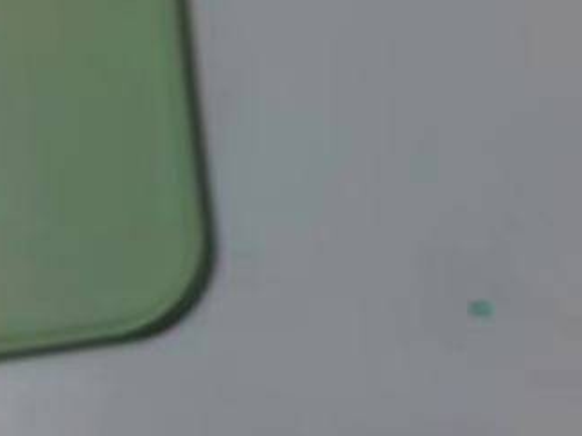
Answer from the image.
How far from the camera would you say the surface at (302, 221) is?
about 396 millimetres

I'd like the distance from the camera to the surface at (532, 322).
about 395 millimetres

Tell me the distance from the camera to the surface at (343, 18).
about 413 millimetres

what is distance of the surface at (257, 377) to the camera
about 383 millimetres

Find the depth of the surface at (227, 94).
about 403 millimetres

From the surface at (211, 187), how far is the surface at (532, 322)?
about 123 millimetres

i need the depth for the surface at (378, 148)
about 404 millimetres

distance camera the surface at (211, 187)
about 395 millimetres

